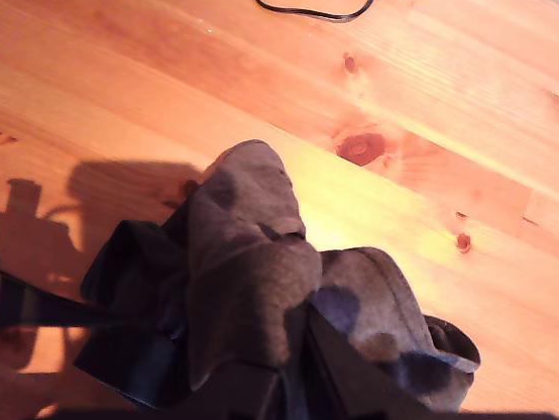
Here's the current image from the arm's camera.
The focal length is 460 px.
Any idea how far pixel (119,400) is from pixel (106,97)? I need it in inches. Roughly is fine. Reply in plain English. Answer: My estimate is 9 in.
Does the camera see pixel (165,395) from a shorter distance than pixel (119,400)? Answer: Yes
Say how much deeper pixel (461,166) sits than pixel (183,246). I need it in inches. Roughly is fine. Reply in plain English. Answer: That's about 3 in.
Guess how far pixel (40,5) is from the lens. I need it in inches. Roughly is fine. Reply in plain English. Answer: It's about 14 in away.
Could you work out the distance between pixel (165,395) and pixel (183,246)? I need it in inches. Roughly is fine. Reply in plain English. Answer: I'd say 4 in.
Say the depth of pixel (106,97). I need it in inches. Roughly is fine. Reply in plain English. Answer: 14 in, roughly.
